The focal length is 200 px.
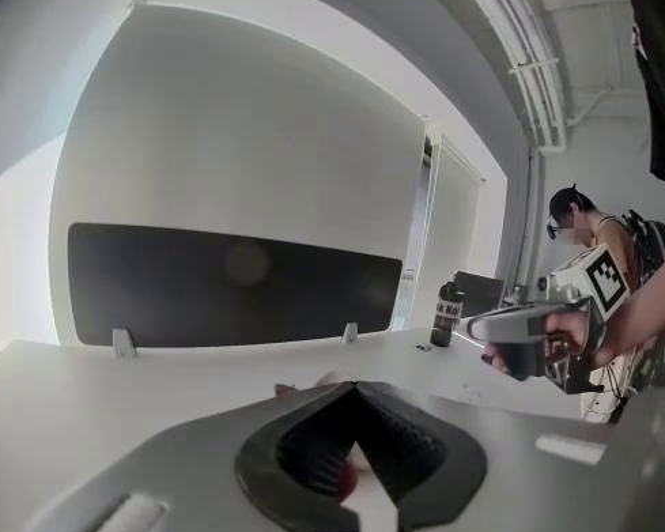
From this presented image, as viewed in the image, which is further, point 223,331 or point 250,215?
point 250,215

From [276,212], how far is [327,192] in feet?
0.611

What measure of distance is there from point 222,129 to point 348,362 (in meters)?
0.687

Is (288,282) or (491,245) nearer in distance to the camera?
(288,282)

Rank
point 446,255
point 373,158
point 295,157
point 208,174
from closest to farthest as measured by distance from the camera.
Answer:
point 208,174 → point 295,157 → point 373,158 → point 446,255

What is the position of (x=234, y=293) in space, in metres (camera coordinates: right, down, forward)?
(-0.198, 0.052, 0.397)

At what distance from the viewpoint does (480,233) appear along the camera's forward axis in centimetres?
140.9

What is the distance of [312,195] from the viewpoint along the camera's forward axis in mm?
653

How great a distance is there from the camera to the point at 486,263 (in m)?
1.354

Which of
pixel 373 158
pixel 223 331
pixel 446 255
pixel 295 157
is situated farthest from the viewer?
pixel 446 255

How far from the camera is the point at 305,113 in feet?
1.955

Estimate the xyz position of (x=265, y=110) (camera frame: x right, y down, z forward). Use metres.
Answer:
(-0.204, -0.459, 0.534)

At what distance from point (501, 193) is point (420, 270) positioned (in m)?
1.071

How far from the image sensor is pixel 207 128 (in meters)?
0.465

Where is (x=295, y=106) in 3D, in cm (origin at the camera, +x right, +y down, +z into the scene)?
(-12.6, -50.6, 57.7)

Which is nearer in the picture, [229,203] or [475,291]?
[229,203]

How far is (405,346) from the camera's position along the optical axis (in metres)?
0.571

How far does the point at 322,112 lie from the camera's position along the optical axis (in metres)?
0.626

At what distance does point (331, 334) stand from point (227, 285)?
0.944 feet

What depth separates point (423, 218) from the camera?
1062 millimetres

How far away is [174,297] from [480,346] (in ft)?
3.055

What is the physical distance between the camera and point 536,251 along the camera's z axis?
193.4 centimetres

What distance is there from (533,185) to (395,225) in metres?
2.658
